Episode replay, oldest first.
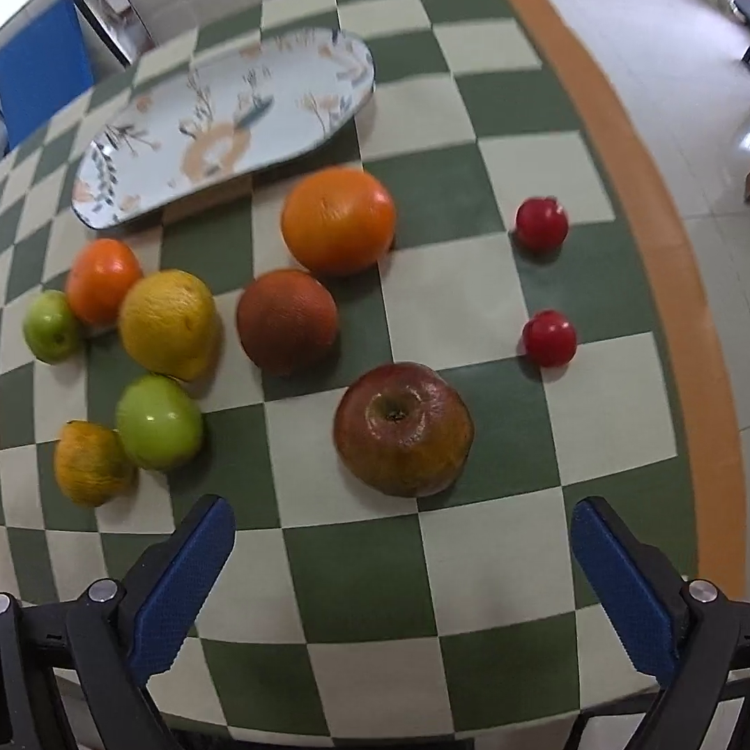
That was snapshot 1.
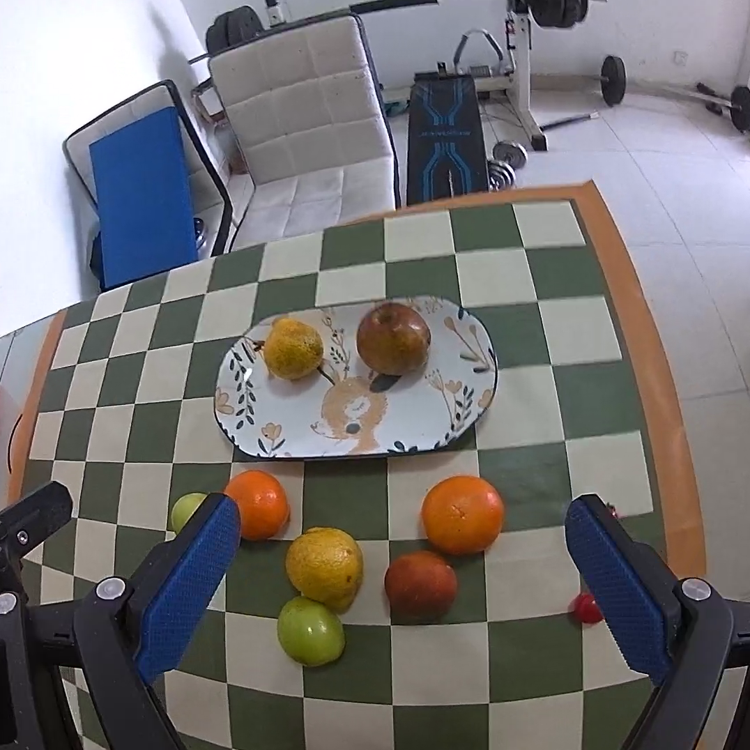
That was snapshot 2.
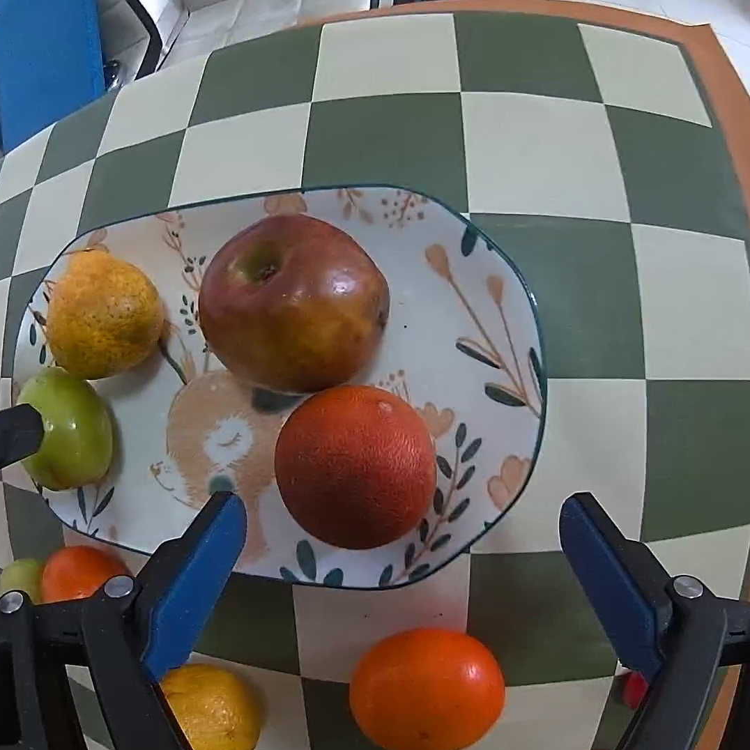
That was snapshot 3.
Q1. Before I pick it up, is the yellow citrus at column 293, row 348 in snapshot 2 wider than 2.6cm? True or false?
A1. True

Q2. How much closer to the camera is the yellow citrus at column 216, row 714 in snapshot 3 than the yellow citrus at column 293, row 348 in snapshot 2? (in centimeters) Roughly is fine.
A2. 24cm

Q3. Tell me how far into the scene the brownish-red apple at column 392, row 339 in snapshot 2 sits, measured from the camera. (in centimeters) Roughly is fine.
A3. About 36cm

